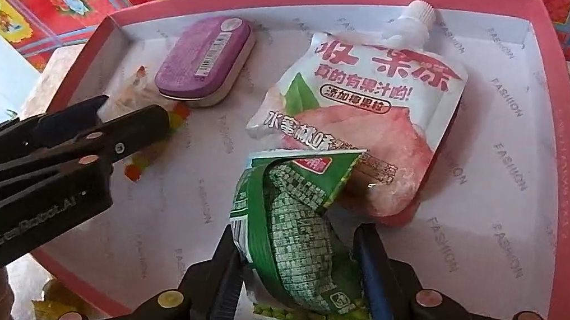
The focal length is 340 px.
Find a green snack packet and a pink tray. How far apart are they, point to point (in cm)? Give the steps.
Green snack packet: pixel (285, 192), depth: about 10.1 cm
Pink tray: pixel (494, 235), depth: about 11.3 cm
Gap across the image: about 8.0 cm
Depth gap = 11.3 - 10.1 = 1.2 cm
Total distance = sqrt(gap across the image^2 + depth gap^2) = sqrt(8.0^2 + 1.2^2) = 8.1 cm
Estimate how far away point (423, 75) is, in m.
0.120
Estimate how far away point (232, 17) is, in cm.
19.1
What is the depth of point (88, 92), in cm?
21.3
